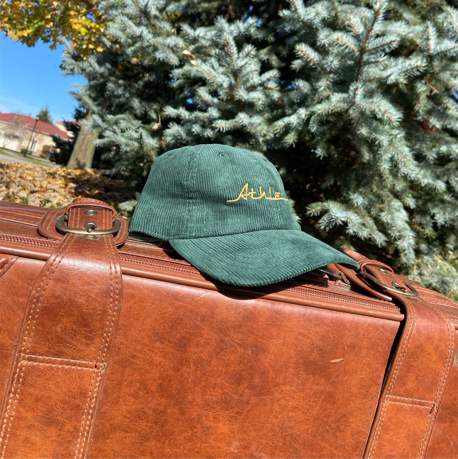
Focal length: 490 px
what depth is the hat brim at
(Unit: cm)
48.7 cm

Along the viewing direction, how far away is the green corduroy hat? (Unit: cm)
53.9 cm

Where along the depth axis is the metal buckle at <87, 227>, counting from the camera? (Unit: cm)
49.6 cm

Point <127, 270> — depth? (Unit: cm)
46.2 cm

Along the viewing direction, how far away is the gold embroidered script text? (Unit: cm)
54.8 cm

